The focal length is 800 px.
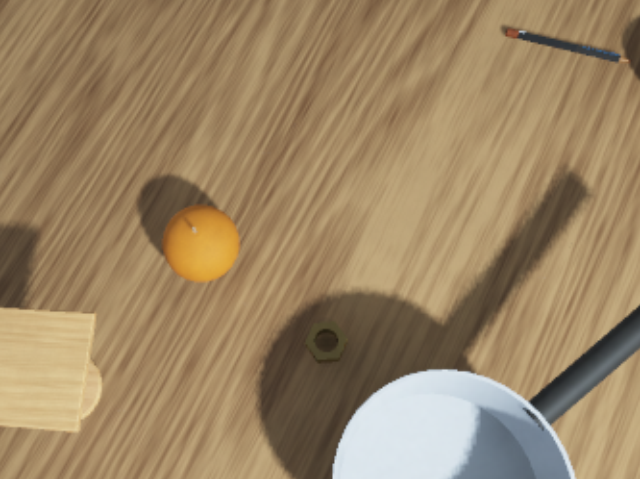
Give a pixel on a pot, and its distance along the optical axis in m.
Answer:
(479, 476), 0.686 m

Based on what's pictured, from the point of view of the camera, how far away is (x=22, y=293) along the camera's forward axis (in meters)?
0.74

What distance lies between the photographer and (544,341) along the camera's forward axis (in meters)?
0.72

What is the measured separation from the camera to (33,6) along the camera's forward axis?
843 millimetres

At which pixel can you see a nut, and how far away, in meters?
(321, 329), 0.712 meters

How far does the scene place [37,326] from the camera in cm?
60.9

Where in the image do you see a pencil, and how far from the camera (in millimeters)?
[566, 45], 804 millimeters

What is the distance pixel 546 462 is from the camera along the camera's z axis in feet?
2.12

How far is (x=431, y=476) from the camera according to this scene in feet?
2.25

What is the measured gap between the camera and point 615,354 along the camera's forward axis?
2.007 feet
